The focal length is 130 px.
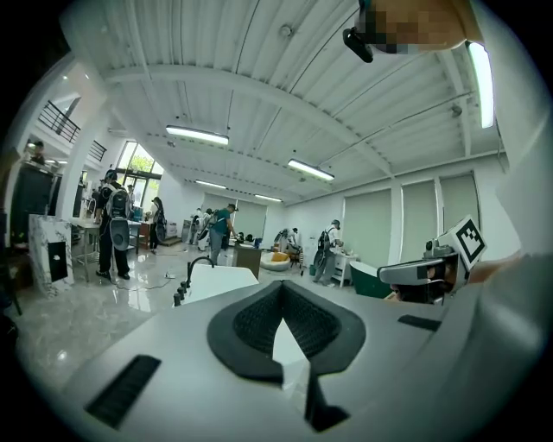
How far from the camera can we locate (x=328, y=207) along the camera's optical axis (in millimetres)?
4411

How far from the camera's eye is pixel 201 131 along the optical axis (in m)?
1.77

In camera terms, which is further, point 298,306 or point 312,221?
point 312,221

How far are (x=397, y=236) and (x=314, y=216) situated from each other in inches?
121.84

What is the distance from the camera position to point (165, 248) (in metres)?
3.36

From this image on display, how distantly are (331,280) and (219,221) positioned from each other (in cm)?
316.1

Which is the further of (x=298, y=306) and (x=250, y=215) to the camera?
(x=250, y=215)

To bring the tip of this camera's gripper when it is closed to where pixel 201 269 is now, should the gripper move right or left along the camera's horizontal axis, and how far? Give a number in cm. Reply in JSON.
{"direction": "left", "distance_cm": 93.3}

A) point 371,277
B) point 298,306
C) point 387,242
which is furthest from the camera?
point 387,242

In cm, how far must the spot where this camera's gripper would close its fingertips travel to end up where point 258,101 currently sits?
223.8

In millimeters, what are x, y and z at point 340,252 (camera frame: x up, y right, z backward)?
(-883, 1598, -3123)

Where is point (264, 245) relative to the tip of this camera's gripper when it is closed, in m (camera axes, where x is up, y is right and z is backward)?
(-1.037, -0.543, -5.015)

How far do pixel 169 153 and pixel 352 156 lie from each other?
4.80 m

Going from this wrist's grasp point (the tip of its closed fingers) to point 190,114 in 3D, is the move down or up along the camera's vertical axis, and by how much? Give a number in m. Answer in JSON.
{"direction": "up", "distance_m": 1.897}

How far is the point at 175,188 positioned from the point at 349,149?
6126mm

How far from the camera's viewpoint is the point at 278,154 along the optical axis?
2.88m

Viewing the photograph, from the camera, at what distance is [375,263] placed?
261.2 centimetres

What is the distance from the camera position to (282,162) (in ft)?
10.51

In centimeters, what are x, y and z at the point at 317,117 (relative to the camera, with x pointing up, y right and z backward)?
(139.3, 54.2, -149.0)

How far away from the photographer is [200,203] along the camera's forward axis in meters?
4.92

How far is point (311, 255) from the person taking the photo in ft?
14.69

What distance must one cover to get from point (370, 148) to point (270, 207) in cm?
405.4

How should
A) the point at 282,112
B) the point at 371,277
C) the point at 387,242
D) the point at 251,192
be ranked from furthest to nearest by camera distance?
the point at 251,192
the point at 387,242
the point at 371,277
the point at 282,112

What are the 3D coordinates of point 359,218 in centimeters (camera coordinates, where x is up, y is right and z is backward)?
(-1.0, 228.8, -329.9)

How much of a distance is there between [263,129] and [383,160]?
8.048 feet

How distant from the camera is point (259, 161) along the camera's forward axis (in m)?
3.17

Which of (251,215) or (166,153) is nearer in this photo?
(166,153)
